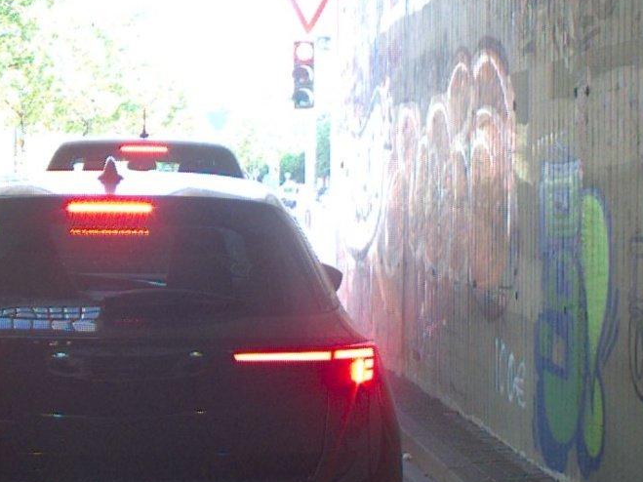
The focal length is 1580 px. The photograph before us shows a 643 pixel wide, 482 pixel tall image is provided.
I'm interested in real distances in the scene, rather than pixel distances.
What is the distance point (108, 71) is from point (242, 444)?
241ft

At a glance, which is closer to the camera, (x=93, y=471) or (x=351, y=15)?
(x=93, y=471)

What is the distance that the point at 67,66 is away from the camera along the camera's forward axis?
60284mm

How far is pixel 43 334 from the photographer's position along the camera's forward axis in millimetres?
4260

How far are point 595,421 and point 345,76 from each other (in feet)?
27.7

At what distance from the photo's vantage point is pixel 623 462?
7109 millimetres

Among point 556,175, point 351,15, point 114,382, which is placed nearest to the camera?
point 114,382

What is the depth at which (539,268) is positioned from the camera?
847cm

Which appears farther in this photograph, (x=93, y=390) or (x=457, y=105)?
(x=457, y=105)

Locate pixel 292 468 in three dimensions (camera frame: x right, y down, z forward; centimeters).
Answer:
(-8, 58, 426)

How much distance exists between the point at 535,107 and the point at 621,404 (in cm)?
191

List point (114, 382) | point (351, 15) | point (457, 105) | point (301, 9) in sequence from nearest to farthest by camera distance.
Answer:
point (114, 382)
point (457, 105)
point (351, 15)
point (301, 9)

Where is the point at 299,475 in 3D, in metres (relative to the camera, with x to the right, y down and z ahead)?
(-0.06, 0.63, 4.49)

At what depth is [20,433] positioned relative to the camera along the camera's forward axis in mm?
4356

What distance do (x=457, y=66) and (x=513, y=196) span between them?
5.34 ft

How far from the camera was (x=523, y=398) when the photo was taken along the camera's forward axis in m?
8.73

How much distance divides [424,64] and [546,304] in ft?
11.8

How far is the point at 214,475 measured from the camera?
14.2 ft

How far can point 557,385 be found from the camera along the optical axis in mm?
8167

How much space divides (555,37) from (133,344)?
4413 millimetres

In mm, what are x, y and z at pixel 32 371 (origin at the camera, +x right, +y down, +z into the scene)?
(-785, 337, 4246)

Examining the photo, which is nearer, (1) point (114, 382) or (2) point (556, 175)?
(1) point (114, 382)

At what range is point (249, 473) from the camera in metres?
4.29
